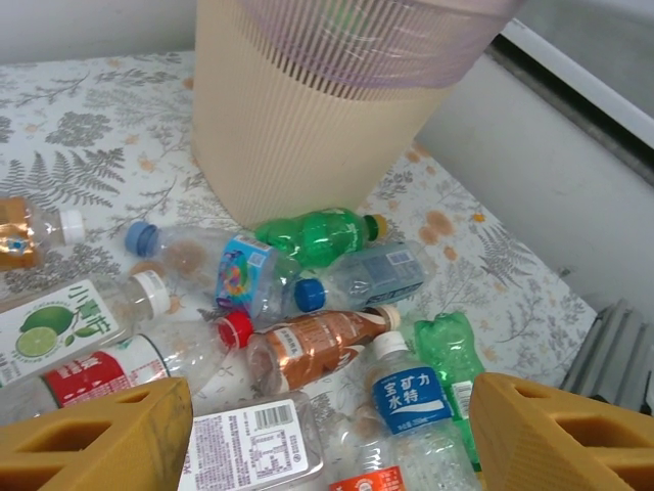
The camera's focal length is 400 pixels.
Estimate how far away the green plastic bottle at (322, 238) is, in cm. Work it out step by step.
Real span ≈ 5.8 cm
Edges: (317, 212), (328, 265)
Span in the image = √((328 − 317)² + (265 − 212)²) = 54 px
Distance from the camera = focal length × real span / span in the image = 400 × 5.8 / 54 = 43.0 cm
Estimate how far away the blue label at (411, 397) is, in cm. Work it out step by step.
Real span ≈ 5.8 cm
Edges: (378, 408), (441, 389)
Span in the image = √((441 − 378)² + (408 − 389)²) = 66 px
Distance from the camera = focal length × real span / span in the image = 400 × 5.8 / 66 = 35.2 cm
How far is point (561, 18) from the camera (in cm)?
59.6
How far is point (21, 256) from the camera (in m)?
0.315
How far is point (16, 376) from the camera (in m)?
0.261
